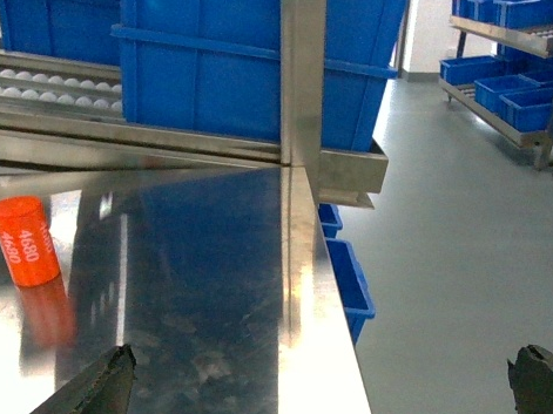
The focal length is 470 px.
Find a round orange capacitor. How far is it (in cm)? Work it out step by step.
Location: (19, 222)
Edge pixels: (12, 198), (40, 283)
Apparent size = √((40 - 12)² + (283 - 198)²) = 89 px
Physical size ≈ 9.1 cm
Depth = focal length × physical size / apparent size = 470 × 9.1 / 89 = 48.1 cm
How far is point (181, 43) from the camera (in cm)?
76.7
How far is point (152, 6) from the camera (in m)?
0.752
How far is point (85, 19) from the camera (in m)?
1.159
